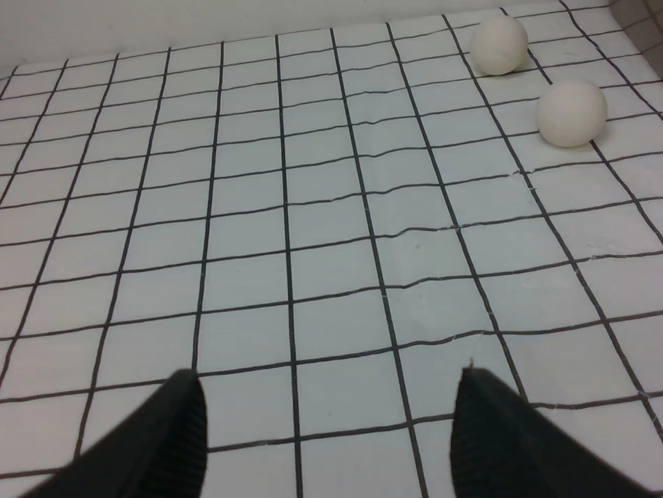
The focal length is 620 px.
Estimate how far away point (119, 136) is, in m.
0.46
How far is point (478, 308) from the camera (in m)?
0.30
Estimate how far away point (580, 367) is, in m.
0.28
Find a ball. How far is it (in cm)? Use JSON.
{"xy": [572, 104], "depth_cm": 36.7}
